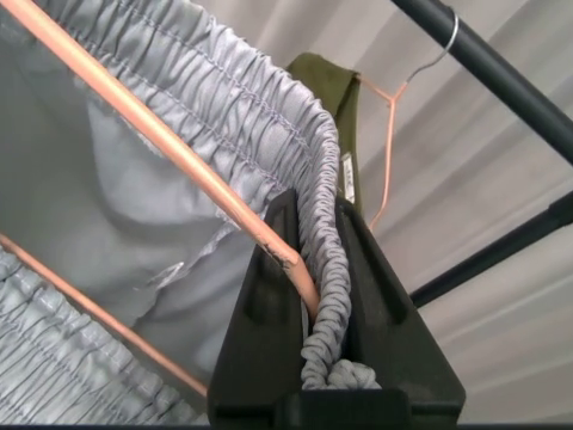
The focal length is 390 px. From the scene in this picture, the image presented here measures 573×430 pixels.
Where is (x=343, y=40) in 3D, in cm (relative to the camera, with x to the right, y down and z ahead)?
(15.4, -47.6, 105.0)

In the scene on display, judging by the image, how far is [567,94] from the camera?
2.837 feet

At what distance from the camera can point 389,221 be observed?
125.0 centimetres

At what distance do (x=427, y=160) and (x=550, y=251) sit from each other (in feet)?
1.356

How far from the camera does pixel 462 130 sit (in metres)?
1.011

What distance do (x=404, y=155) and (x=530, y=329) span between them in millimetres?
655

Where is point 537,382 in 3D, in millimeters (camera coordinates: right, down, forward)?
(809, 541, 1252)

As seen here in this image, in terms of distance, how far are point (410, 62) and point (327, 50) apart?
23.0 centimetres

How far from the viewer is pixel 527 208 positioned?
104.2 cm

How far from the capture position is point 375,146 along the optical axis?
3.788 ft

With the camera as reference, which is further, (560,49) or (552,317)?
(552,317)

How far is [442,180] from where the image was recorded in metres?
1.104

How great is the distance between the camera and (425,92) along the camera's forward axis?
101.2 cm

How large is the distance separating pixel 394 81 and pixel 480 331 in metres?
0.839

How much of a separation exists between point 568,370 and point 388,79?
102.8 centimetres

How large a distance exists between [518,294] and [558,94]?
23.04 inches

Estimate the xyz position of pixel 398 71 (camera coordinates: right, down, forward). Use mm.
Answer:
(293, -379, 1020)

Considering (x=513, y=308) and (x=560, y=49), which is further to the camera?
(x=513, y=308)

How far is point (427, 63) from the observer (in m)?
0.969

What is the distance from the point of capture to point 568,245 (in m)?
1.038

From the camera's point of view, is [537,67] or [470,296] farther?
[470,296]
